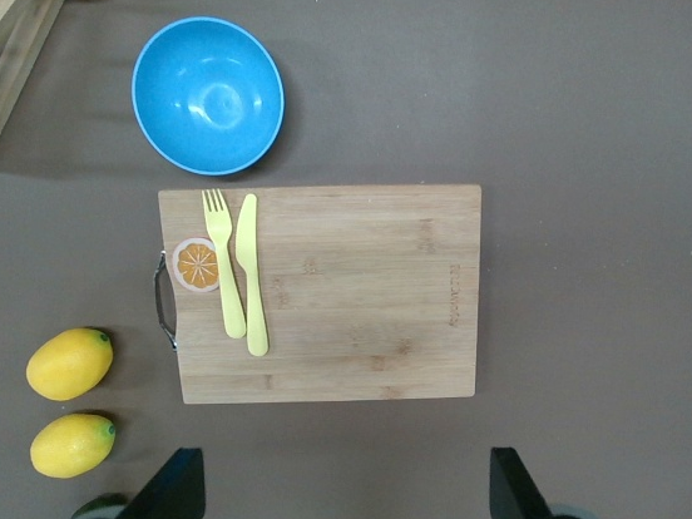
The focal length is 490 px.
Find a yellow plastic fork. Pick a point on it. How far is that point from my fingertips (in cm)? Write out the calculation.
Where the fingertips would meet: pixel (348, 458), depth ≈ 16.4 cm
Yellow plastic fork: pixel (217, 213), depth ≈ 48.8 cm
Ahead = object depth - fingertip depth = 48.8 - 16.4 = 32.4 cm
Right of the fingertips ≈ -15.2 cm
Down from the fingertips ≈ -12.4 cm
Distance = √(ahead² + right² + down²) = √(32.4² + (-15.2)² + (-12.4)²) = 37.9 cm
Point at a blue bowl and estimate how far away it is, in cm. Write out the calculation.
Location: (208, 100)
Opposite edges: (141, 128), (274, 62)
Span in the image = √((274 - 141)² + (128 - 62)²) = 148 px
True span ≈ 13.3 cm
Depth = focal length × true span / span in the image = 490 × 13.3 / 148 = 44.0 cm
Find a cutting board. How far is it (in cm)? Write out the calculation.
Location: (370, 266)
Opposite edges: (175, 296), (478, 290)
Span in the image = √((478 - 175)² + (296 - 290)²) = 303 px
True span ≈ 32.1 cm
Depth = focal length × true span / span in the image = 490 × 32.1 / 303 = 51.9 cm
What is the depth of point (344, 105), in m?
0.486
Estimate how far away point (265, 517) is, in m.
0.588
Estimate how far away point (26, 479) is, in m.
0.565
